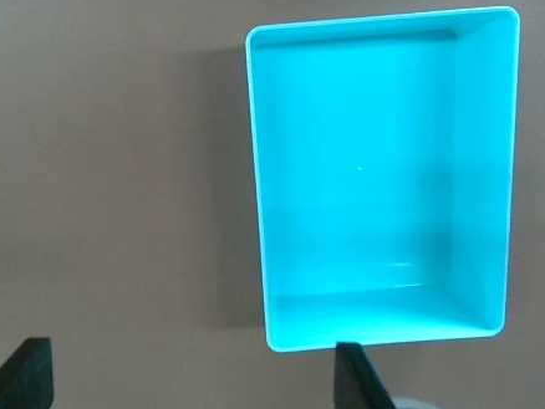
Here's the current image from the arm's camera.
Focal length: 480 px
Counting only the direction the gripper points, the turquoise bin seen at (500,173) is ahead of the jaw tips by 0.306 m.
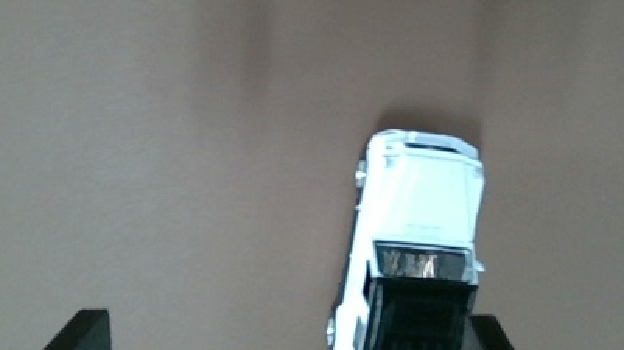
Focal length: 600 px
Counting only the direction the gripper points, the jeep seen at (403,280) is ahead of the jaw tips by 0.075 m.
